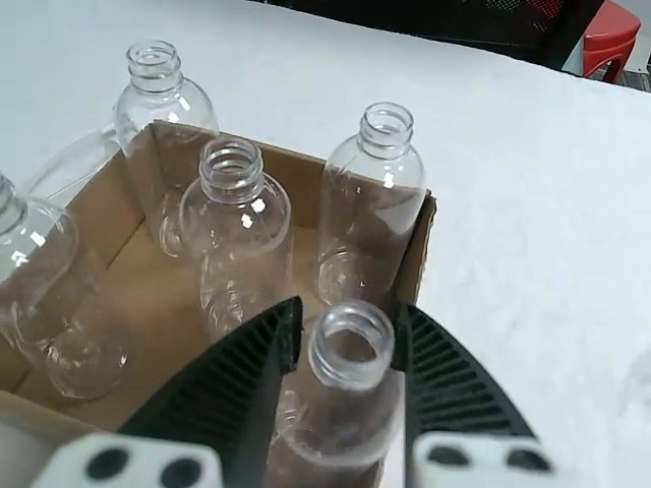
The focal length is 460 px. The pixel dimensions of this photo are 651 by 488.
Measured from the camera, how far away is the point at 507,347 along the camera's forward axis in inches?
9.25

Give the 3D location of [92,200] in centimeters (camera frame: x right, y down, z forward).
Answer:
(-11.7, -2.1, 22.1)

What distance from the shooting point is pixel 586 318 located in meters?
0.249

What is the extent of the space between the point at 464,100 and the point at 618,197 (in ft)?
0.426

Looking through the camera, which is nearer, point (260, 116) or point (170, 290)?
point (170, 290)

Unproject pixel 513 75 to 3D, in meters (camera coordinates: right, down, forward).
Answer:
(0.147, -0.140, 0.383)

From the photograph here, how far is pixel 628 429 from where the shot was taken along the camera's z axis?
21.5cm

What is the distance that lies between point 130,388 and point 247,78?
0.780ft

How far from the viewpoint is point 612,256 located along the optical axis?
10.86 inches

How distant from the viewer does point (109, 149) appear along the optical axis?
0.292 m

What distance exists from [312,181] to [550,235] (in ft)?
0.494

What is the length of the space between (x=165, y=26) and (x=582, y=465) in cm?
41.4

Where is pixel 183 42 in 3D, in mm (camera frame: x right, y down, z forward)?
(-122, -162, 370)

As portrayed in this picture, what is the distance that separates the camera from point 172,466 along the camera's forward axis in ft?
0.232

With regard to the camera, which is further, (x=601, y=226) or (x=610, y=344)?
(x=601, y=226)

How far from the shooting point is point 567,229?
28.6 cm

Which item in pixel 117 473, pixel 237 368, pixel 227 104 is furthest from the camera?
pixel 227 104

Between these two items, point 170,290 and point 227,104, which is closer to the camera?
point 170,290

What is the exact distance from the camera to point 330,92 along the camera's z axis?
0.348 metres

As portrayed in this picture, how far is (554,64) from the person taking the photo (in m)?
0.552

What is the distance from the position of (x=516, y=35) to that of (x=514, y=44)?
0.44 inches

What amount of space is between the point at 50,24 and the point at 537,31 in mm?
492

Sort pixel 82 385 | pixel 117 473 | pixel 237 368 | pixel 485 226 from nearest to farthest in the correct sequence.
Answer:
pixel 117 473 < pixel 237 368 < pixel 82 385 < pixel 485 226
